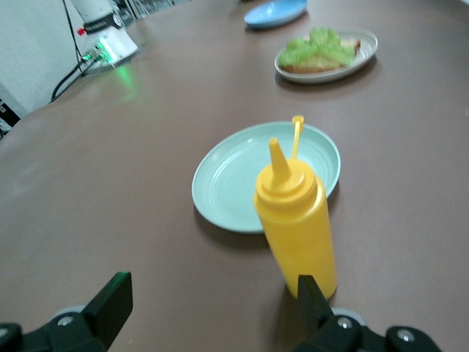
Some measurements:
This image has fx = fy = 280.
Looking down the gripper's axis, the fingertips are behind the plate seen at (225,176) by 25.5 cm.
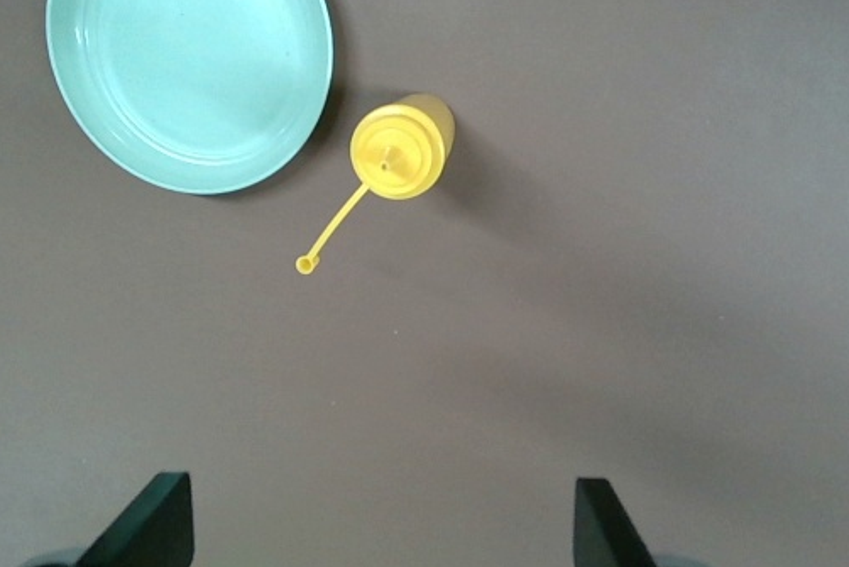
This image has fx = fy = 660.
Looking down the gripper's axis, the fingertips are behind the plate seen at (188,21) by 31.0 cm.
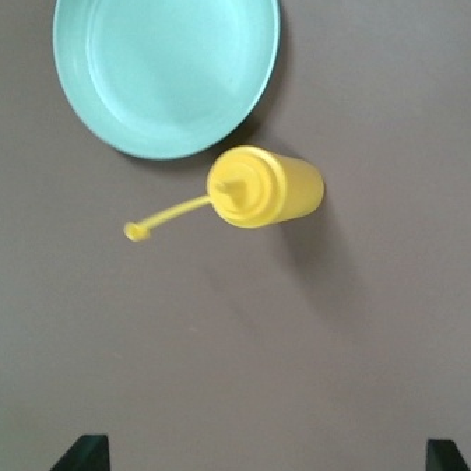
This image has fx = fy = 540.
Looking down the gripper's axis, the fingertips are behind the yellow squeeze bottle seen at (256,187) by 15.3 cm.
